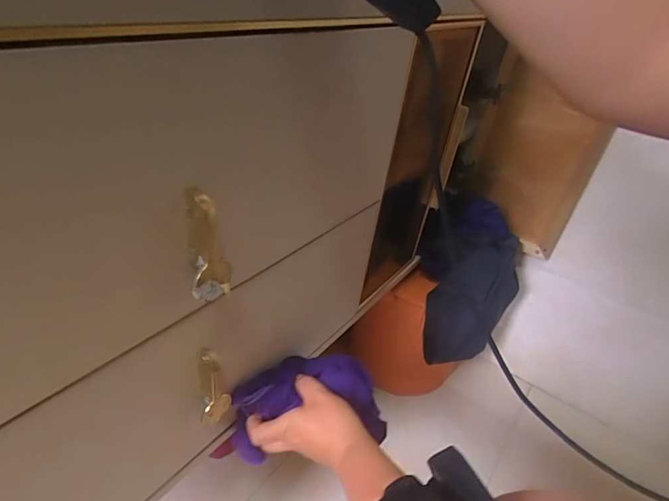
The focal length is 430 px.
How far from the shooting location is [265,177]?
45.5cm

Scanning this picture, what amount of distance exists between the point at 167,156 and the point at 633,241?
2.613 feet

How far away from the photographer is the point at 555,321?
2.918ft

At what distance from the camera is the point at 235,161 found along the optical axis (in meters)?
0.427

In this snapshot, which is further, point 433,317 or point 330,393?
point 433,317

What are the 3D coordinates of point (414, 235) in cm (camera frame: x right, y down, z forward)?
(13.8, -2.7, 76.3)

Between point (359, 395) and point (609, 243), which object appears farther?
point (609, 243)

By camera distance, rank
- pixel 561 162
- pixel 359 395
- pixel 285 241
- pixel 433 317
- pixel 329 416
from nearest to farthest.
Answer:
pixel 329 416 → pixel 359 395 → pixel 285 241 → pixel 433 317 → pixel 561 162

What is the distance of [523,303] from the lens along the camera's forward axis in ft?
3.007

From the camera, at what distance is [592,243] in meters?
0.822

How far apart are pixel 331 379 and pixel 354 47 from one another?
1.056ft

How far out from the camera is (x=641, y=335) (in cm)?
82.3

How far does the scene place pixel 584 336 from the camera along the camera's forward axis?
87.3cm

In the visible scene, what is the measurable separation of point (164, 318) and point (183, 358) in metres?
0.103

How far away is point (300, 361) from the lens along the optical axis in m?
0.505

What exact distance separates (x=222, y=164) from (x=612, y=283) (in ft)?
2.483

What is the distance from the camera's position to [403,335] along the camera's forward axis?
2.682 ft

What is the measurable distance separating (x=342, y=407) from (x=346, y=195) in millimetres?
237

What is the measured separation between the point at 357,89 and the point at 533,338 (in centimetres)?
73.7

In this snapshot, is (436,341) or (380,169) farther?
(436,341)

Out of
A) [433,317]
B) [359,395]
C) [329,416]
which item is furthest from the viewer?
[433,317]

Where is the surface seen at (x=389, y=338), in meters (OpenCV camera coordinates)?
(0.100, 0.166, 0.812)

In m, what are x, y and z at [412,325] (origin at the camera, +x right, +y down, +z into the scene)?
(0.143, 0.140, 0.809)
